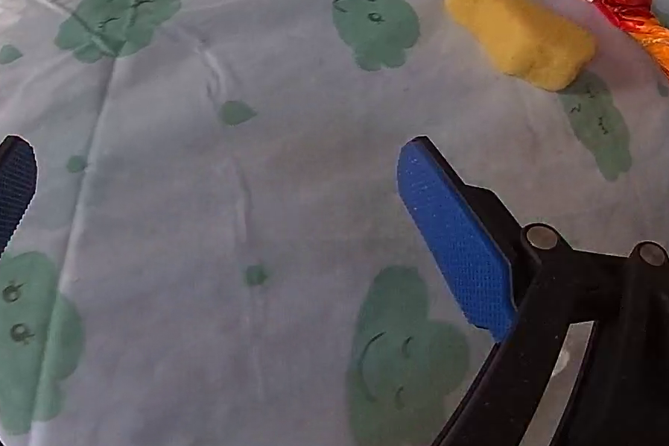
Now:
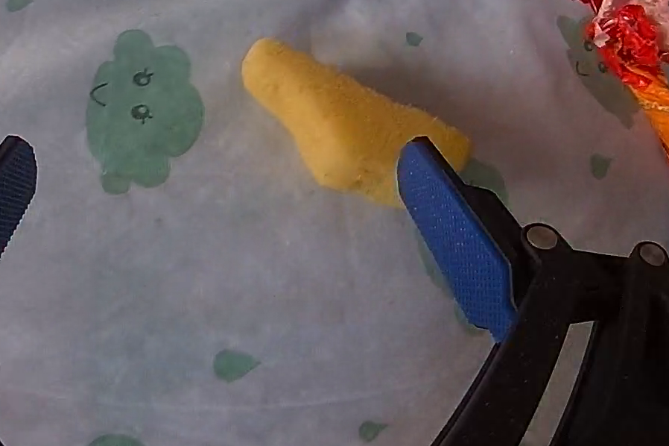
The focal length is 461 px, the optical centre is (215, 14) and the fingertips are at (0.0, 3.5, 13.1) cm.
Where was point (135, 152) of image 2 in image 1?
[378, 43]
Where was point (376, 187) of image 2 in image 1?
[543, 69]
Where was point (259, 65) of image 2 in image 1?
out of view
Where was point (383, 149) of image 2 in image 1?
[556, 34]
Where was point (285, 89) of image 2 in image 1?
[483, 1]
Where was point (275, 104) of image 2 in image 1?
[468, 16]
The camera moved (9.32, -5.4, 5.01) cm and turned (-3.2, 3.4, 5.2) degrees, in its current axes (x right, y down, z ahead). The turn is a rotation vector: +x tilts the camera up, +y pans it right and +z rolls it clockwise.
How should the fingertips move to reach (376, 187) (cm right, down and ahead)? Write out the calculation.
In image 1: (543, 69)
Lens distortion: significant, but it mostly cancels in the depth
With the camera's turn undone = (543, 69) rotated by (3.2, -3.4, -5.2) degrees = (505, 14)
Shift in y = 14 − 187 = -173 px
Pixels from centre = 14 − 14 = 0 px
Depth = (focal length × move down − pixels from centre × move ahead) / shift = (461 × (-5.4) − 0 × 5.01) / (-173) = (-2489.4 − 0) / (-173) = -2489.4 / (-173) = 14.4 cm
Right of the camera ≈ 5.5 cm
Down from the camera ≈ 6.0 cm
Offset = (right, down, depth) − fingertips = (5.5, 6.0, 14.4) − (0.0, 3.5, 13.1) = (5.5, 2.5, 1.3) cm
Would the fingertips close on that exact spot? no
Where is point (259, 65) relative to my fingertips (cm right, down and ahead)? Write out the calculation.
In image 1: out of view, so can't triangulate
Depth by eye ≈ 15.7 cm
Right of the camera = (x − centre x) × depth / focal length = (259 − 215) × 15.7 / 461 = 1.5 cm
Down from the camera = (y − centre y) × depth / focal length = (65 − 14) × 15.7 / 461 = 1.7 cm
Offset = (right, down, depth) − fingertips = (1.5, 1.7, 15.7) − (0.0, 3.5, 13.1) = (1.5, -1.8, 2.6) cm
Would the fingertips close on that exact spot? no
